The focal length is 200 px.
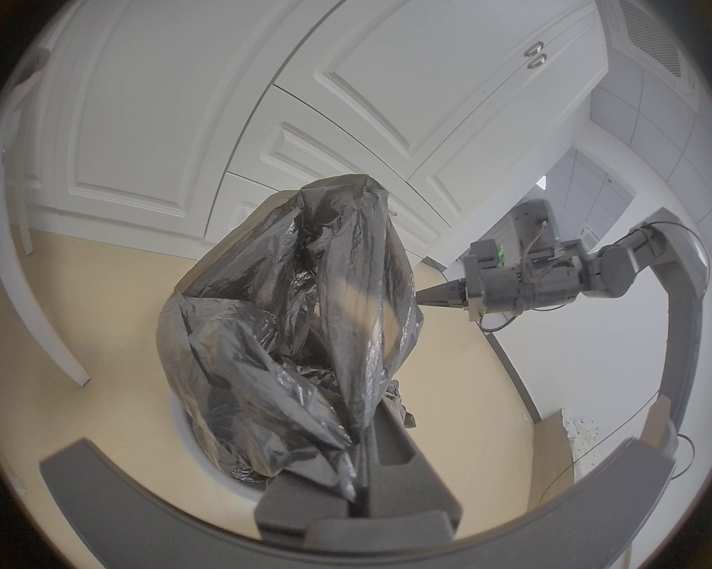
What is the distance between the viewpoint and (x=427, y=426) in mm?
568

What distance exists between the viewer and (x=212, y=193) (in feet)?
1.093

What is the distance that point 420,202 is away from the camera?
0.590 meters

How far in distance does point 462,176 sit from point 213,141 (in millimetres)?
679

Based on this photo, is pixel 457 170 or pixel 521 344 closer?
pixel 457 170

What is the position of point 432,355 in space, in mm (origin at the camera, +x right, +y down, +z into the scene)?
(379, 351, 916)

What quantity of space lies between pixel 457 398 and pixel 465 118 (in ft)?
3.535

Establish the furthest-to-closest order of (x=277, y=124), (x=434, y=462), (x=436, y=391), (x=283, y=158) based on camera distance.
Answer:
(x=436, y=391), (x=434, y=462), (x=283, y=158), (x=277, y=124)

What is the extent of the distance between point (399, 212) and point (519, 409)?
6.330 feet

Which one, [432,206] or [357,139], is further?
[432,206]

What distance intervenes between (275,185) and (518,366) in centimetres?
232.8

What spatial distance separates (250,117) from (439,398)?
1037mm

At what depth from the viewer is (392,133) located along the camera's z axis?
0.381 metres

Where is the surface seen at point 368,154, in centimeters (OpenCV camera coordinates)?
(2.9, -29.9, 40.6)

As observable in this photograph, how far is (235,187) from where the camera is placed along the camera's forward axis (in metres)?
0.349

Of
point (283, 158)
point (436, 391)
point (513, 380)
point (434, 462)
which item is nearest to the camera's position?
point (283, 158)

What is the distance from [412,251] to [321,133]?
577mm

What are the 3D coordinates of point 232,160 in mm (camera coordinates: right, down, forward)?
(-235, -238, 305)

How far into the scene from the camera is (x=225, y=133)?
0.854ft

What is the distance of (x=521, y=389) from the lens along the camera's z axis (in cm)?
145.1

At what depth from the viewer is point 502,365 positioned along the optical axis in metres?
1.598

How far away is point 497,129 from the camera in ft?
1.414

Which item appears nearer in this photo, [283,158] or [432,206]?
[283,158]
